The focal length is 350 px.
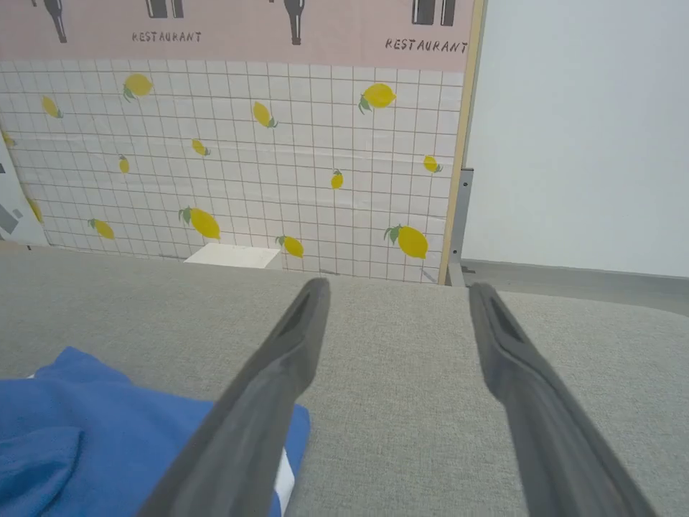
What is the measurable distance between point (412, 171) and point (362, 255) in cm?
24.7

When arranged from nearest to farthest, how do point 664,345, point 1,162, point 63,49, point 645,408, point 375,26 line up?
point 645,408 < point 664,345 < point 375,26 < point 63,49 < point 1,162

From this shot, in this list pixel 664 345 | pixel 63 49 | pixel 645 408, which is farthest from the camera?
pixel 63 49

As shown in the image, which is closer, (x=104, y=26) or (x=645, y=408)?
(x=645, y=408)

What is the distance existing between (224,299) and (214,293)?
0.060 ft

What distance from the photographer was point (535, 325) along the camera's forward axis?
13.67 inches

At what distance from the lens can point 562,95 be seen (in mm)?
765

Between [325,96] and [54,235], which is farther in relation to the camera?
[54,235]

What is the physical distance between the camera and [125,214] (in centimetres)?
100.7

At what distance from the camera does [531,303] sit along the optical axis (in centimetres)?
38.7

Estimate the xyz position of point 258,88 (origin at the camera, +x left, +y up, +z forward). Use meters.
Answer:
(0.184, 0.363, 0.773)

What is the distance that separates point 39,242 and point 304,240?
81.0 cm

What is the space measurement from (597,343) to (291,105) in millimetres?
711

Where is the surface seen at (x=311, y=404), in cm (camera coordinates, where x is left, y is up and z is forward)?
(2.4, -10.9, 26.5)

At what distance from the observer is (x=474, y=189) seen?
0.913 metres

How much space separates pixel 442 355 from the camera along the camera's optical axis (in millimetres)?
308

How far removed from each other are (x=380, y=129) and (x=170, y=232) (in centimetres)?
63.4

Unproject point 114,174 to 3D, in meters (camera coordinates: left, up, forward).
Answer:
(0.586, 0.216, 0.955)

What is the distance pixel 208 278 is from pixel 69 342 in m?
0.140

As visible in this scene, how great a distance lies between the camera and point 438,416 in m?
0.252

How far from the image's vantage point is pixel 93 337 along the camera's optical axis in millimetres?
335

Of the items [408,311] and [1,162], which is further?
[1,162]

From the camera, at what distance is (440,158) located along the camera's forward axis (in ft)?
2.444
